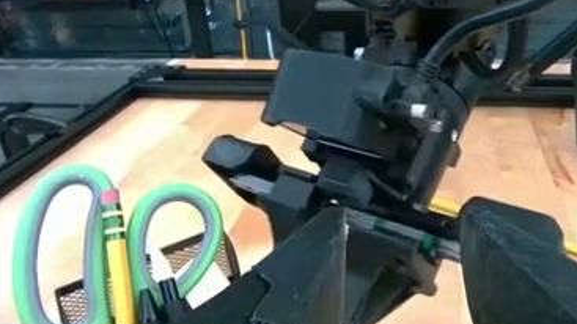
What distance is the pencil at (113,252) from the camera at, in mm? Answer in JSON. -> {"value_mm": 210}
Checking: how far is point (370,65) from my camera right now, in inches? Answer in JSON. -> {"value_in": 7.9}
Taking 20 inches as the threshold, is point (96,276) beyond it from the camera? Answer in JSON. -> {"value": false}
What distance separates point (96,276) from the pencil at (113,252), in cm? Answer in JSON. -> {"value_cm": 1.0}
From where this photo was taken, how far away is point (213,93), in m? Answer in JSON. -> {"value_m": 0.730}
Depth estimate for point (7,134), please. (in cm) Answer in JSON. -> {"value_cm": 63.4}
